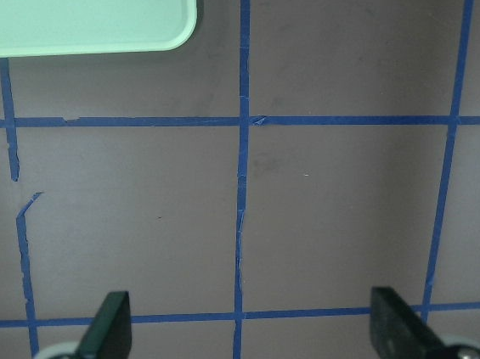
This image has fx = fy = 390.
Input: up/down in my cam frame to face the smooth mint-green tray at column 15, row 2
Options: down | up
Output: up
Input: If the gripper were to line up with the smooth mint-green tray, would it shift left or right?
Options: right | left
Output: left
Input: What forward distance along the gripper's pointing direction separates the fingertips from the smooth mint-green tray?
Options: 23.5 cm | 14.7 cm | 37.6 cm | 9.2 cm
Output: 23.5 cm
